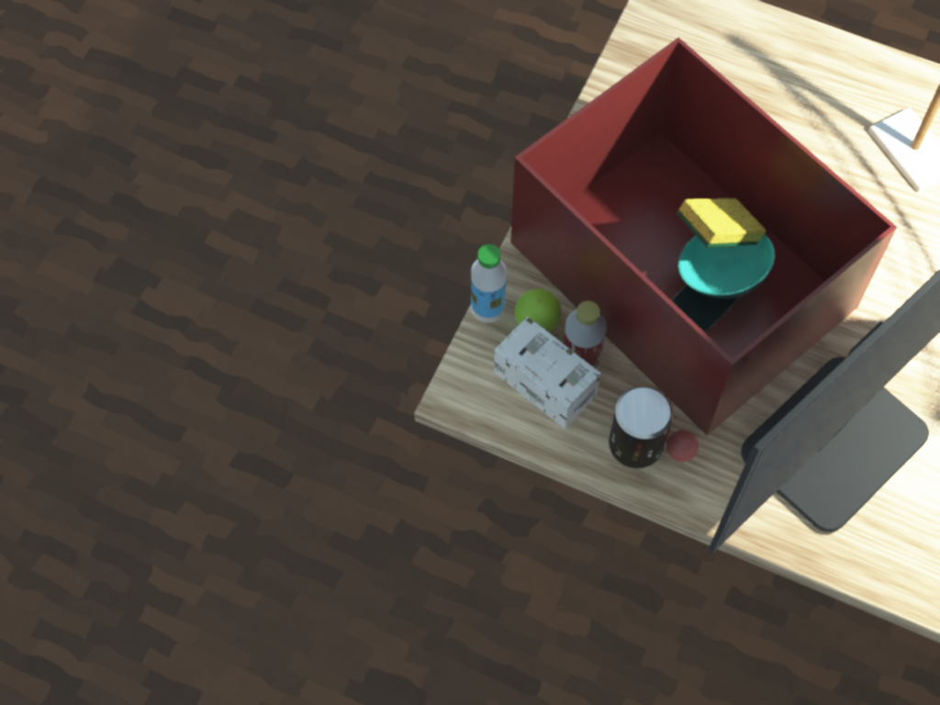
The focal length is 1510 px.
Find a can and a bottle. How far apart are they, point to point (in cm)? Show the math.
Can: pixel (640, 427), depth ≈ 192.8 cm
Bottle: pixel (586, 332), depth ≈ 199.2 cm
Offset across the image ≈ 13.7 cm
Depth offset = 199.2 - 192.8 = 6.4 cm
Distance = √(offset across the image² + depth offset²) = √(13.7² + 6.4²) = 15.1 cm
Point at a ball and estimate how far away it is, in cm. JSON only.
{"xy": [682, 445], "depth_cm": 199.2}
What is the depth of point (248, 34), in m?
3.43
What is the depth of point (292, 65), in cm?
339.4
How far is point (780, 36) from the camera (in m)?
2.34
